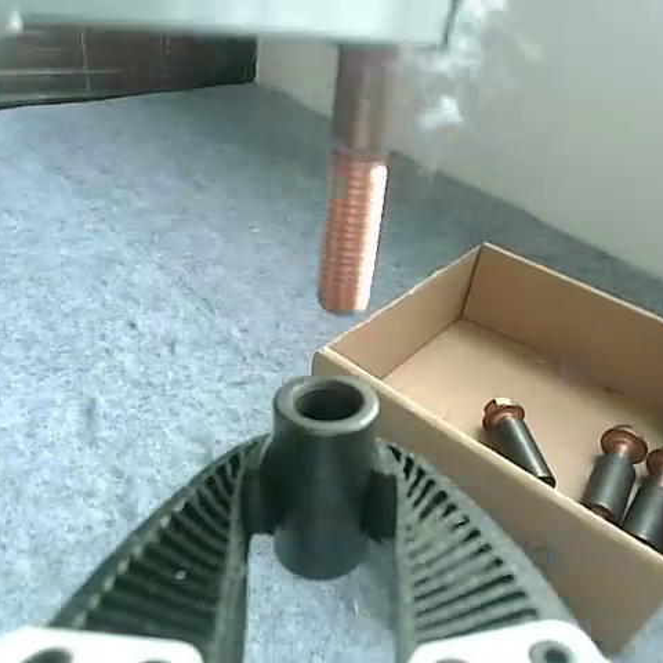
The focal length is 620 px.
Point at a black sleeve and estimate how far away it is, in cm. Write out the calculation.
Location: (322, 477)
Opposite edges: (320, 376), (320, 579)
Apparent size = 579 − 376 = 203 px
Physical size ≈ 3.8 cm
Distance = focal length × physical size / apparent size = 620 × 3.8 / 203 = 11.6 cm
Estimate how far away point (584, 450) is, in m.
0.30
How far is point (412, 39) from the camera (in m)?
0.11
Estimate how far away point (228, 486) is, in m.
0.11
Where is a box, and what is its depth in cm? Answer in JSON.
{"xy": [597, 311], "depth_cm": 32.9}
